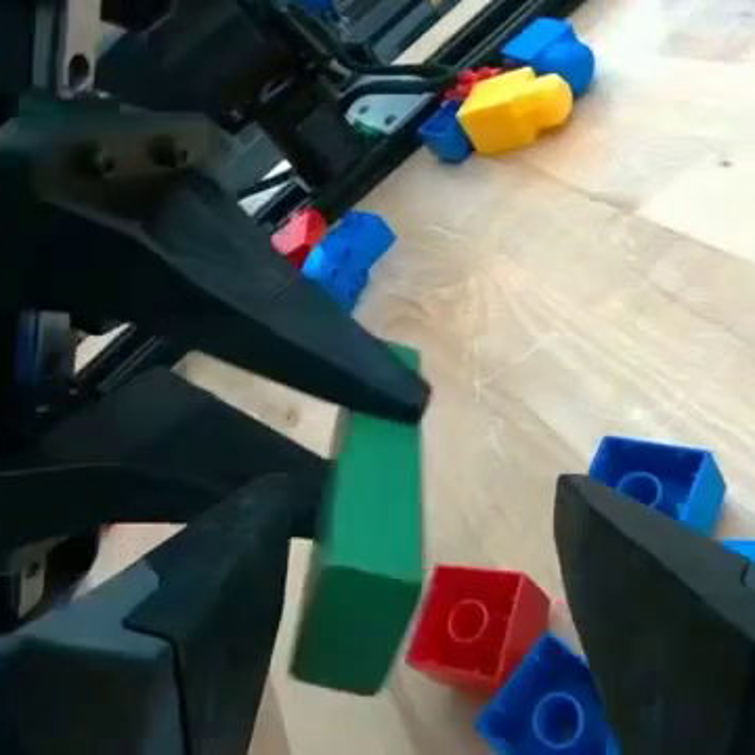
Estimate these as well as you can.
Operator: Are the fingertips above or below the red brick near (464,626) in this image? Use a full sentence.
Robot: The fingertips appear above the red brick near (464,626) in the image.
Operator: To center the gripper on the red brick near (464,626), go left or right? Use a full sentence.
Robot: Relative to my fingers, the red brick near (464,626) is on my right.
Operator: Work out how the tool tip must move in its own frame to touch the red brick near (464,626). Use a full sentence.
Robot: The fingertips will meet the red brick near (464,626) after a gripper-frame move of 2.1 cm right, 8.3 cm down and 6.8 cm forward.
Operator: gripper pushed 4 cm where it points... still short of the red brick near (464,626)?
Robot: Yes
